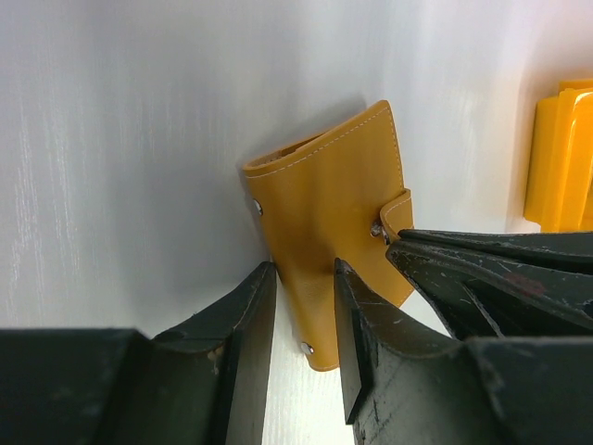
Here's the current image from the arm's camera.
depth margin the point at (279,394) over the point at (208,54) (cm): 6
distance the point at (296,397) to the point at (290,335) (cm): 4
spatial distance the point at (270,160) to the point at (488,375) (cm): 12
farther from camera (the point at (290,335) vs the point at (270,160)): point at (290,335)
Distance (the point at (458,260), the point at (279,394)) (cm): 11
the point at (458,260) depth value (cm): 13
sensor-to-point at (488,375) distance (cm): 3
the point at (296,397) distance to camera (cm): 18
